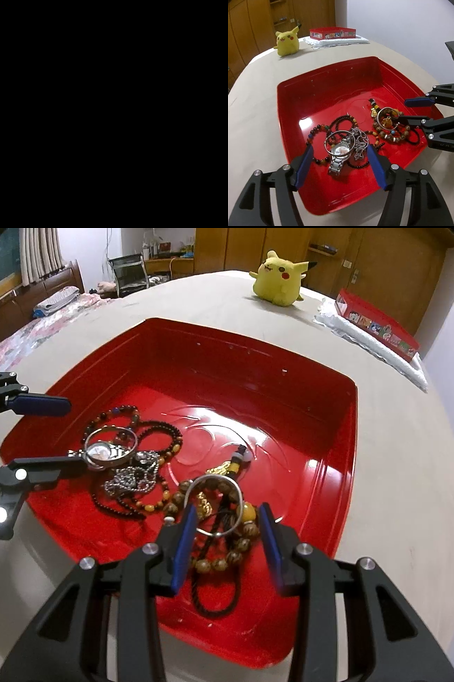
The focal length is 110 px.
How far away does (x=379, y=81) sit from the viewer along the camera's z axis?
10.73 inches

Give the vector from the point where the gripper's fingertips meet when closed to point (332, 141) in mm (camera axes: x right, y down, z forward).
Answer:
(-14, 8, 49)

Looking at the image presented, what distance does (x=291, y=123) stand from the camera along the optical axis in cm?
18.4

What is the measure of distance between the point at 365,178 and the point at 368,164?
24 millimetres

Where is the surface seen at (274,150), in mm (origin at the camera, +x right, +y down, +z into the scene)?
(-129, 72, 168)

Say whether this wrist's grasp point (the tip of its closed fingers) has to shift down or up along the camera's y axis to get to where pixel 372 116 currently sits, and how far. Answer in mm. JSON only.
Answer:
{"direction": "up", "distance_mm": 34}

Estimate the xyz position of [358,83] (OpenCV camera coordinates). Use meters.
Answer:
(0.045, -0.080, 0.270)

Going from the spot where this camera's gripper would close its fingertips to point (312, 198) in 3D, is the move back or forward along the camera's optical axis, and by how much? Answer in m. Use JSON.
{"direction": "back", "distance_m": 0.032}

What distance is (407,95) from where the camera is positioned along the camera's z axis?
20.5 centimetres

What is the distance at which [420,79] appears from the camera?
31.8cm

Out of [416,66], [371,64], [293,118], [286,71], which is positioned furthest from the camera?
[416,66]

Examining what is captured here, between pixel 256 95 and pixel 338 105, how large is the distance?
0.290 metres

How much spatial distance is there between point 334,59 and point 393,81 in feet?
0.836

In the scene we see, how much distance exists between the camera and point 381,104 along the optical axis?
0.758 feet

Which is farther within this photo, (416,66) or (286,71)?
(416,66)

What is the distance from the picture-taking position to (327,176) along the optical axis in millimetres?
146

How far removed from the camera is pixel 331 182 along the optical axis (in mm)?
139

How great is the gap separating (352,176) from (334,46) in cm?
58.4

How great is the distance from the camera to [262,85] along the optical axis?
1.005ft

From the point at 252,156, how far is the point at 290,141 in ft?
0.431

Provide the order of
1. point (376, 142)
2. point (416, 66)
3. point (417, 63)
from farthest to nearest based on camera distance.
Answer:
point (417, 63) > point (416, 66) > point (376, 142)

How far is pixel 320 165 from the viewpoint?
15.6cm

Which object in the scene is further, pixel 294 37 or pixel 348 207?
pixel 294 37

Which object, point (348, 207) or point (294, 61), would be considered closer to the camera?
point (348, 207)

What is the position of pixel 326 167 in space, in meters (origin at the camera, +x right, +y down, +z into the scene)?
(-0.023, 0.088, 0.154)

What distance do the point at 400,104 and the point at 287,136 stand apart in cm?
24.6

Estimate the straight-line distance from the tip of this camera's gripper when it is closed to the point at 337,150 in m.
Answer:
0.031
